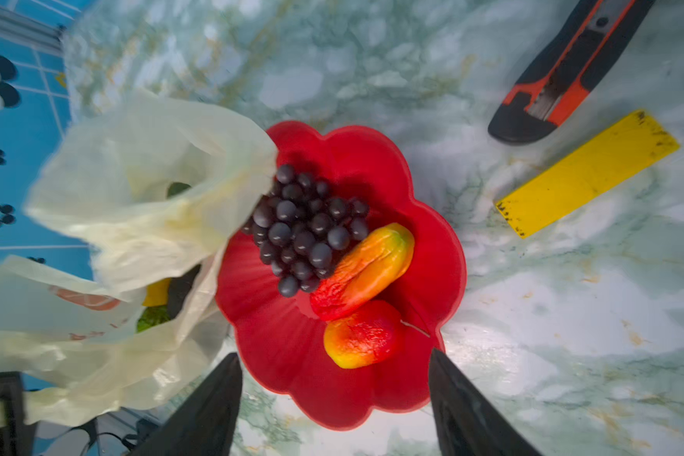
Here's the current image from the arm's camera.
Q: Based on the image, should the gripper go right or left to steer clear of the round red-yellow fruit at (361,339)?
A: Left
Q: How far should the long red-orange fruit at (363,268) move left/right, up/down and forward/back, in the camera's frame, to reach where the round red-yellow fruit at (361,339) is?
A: 2 mm left, 54 mm down, 1 mm forward
